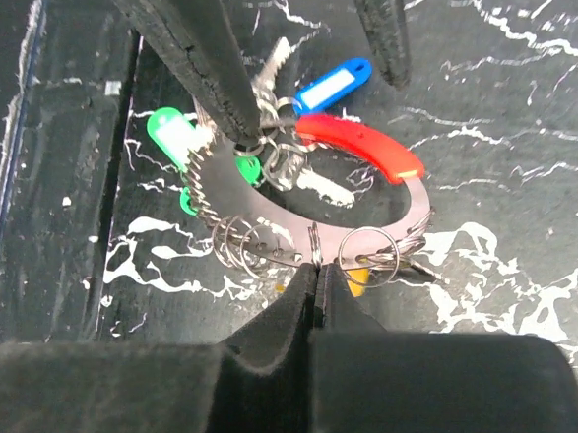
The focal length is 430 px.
Q1. Compute the depth of the spot at pixel (477,290) in camera coordinates. (in cm) A rough figure will do.
A1. 21 cm.

Q2. What depth does the camera see the spot at pixel (497,326) at, in cm? A rough figure will do.
A2. 20 cm.

Q3. Find the distance between the spot at pixel (434,144) and the camera. (in cm) A rough figure will do.
A3. 23 cm.

